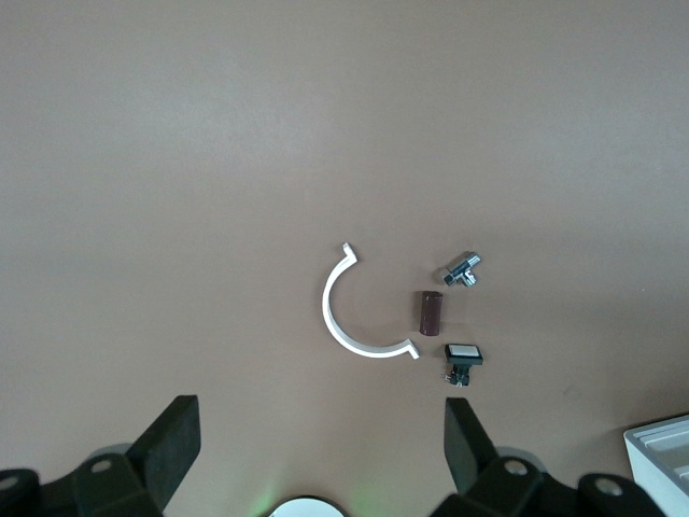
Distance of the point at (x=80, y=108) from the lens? 58.5 cm.
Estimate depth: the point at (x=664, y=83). 54.0 cm.
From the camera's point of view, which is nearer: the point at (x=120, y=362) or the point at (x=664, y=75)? The point at (x=664, y=75).
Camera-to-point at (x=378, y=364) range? 64.9 cm.
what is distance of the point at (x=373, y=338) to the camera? 64.0 cm.
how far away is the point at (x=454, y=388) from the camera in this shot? 65.0 cm.
